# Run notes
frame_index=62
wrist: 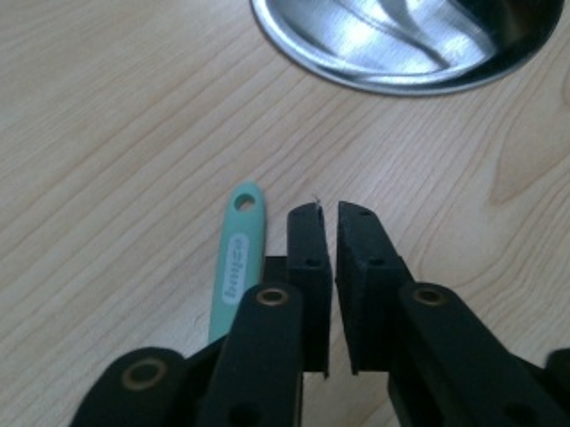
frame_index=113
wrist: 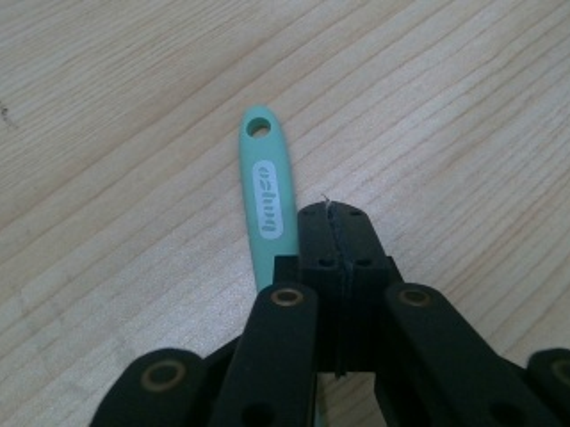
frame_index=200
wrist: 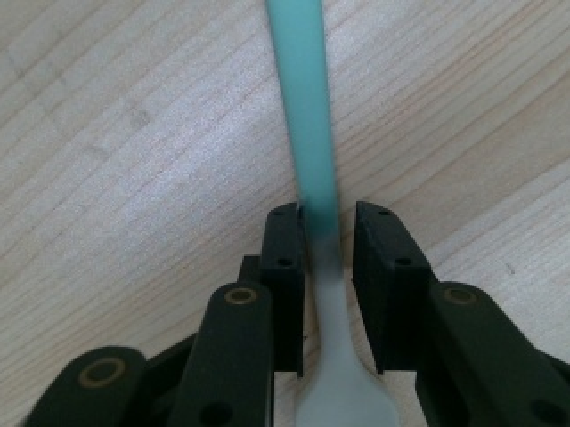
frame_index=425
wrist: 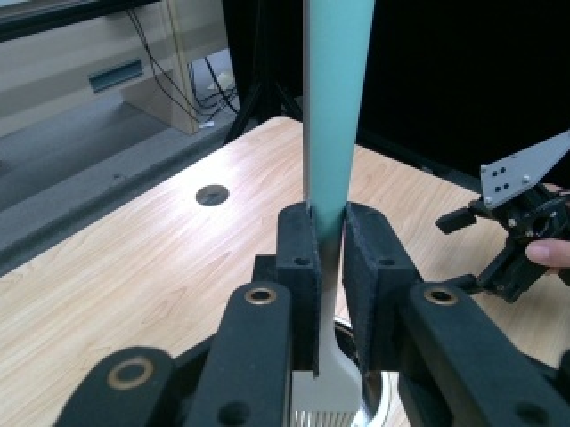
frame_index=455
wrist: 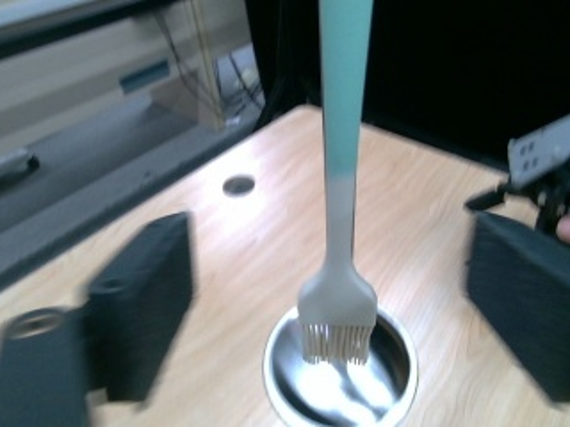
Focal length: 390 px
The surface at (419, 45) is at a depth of 89.0 cm.
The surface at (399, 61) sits 94.7 cm from the camera.
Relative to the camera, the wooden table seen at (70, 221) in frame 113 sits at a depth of 12.6 cm.
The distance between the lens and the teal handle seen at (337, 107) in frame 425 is 8.2 cm.
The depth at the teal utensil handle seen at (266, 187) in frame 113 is 11.7 cm.
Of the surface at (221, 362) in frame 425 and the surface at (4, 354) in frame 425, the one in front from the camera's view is the surface at (221, 362) in frame 425.
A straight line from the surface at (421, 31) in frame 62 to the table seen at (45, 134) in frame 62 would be 16.9 cm long.
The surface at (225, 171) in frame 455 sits 62.0 cm from the camera.
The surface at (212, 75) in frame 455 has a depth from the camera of 172.0 cm.
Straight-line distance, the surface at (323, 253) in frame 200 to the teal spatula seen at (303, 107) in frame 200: 3.6 cm.
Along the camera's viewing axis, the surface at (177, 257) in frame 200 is 11.7 cm out.
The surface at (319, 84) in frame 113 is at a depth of 13.1 cm.
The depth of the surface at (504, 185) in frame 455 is 39.4 cm.
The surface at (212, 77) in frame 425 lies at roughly 205.6 cm from the camera.
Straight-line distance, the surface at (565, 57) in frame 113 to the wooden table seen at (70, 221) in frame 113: 17.0 cm.
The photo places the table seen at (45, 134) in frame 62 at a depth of 16.6 cm.
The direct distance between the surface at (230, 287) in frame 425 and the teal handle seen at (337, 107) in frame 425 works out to 39.1 cm.
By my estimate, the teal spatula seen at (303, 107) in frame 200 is 9.3 cm from the camera.
